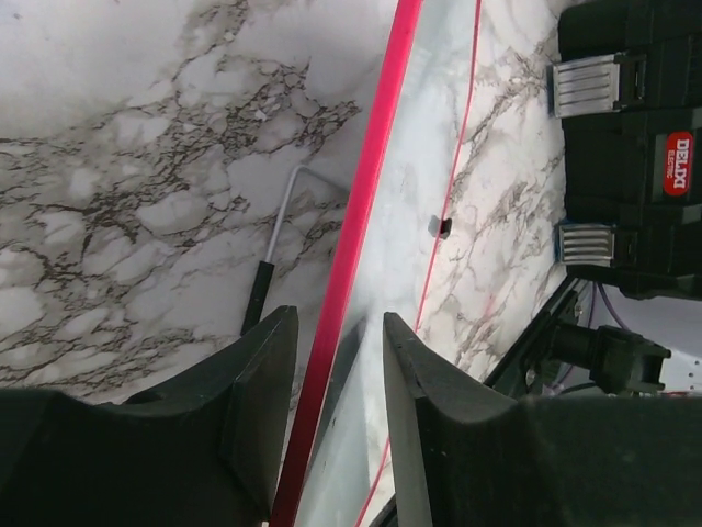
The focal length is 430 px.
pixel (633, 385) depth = 57.4 centimeters
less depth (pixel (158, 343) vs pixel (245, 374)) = pixel (245, 374)
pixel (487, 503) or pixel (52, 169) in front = pixel (487, 503)
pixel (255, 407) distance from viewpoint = 9.2 centimeters
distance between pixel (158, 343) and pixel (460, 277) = 32.4 centimeters
